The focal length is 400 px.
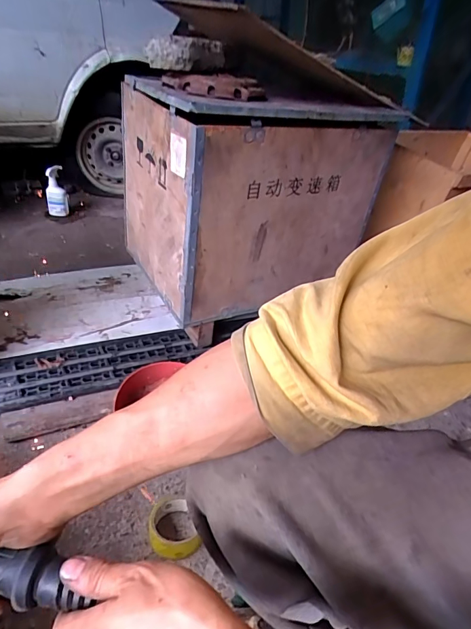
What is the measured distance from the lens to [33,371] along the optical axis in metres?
1.00

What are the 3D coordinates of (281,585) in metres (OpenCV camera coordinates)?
(0.037, 0.214, 0.318)

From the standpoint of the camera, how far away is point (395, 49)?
82.91 inches

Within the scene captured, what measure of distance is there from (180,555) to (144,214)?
0.79 meters

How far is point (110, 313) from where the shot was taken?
3.990 feet

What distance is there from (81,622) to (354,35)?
2.94 m

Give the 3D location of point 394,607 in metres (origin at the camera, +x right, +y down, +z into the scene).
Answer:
(0.130, 0.240, 0.329)

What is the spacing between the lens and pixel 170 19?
167.2cm

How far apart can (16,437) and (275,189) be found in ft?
2.58

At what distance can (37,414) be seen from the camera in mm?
916

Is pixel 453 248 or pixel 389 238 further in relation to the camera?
pixel 389 238

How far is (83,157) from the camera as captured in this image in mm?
2017

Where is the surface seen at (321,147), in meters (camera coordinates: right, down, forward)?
(0.192, -0.374, 0.901)

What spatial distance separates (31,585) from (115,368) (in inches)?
30.65

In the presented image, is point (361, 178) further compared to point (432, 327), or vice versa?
point (361, 178)

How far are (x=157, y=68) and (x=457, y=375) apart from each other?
2.937ft

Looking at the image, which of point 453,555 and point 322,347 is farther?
point 453,555

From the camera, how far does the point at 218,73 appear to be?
92.2cm

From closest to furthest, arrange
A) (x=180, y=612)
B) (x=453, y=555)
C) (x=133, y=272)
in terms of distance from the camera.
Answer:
(x=180, y=612)
(x=453, y=555)
(x=133, y=272)

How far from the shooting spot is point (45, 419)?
2.983 ft

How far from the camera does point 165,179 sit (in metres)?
0.91

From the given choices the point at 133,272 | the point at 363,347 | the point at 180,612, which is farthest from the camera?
the point at 133,272

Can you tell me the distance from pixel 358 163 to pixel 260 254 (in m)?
0.32
